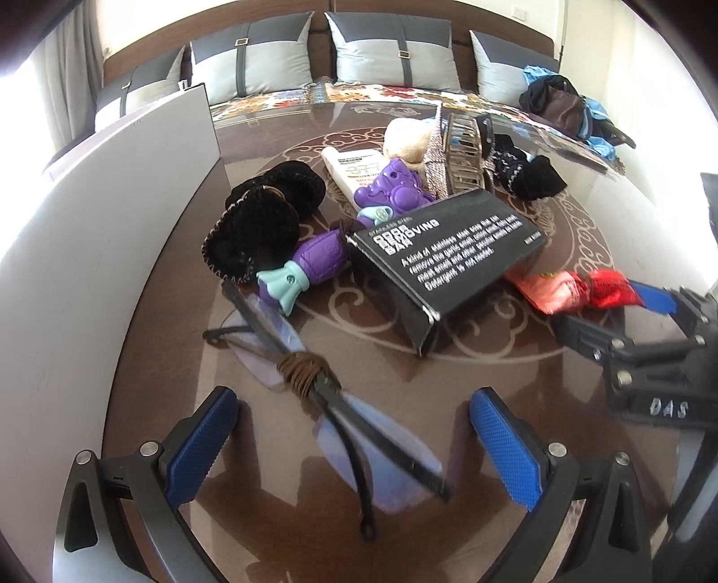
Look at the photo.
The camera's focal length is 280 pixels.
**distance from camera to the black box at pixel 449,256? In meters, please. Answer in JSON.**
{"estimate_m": 0.116}

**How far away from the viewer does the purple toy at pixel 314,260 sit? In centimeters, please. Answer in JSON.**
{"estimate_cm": 12.9}

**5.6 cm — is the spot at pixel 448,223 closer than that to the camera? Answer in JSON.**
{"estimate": false}

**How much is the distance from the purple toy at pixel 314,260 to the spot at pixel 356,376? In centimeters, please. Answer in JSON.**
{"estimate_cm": 5.7}

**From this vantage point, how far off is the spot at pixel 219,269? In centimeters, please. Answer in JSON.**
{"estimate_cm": 14.3}

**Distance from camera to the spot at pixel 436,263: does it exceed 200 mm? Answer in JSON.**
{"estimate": false}

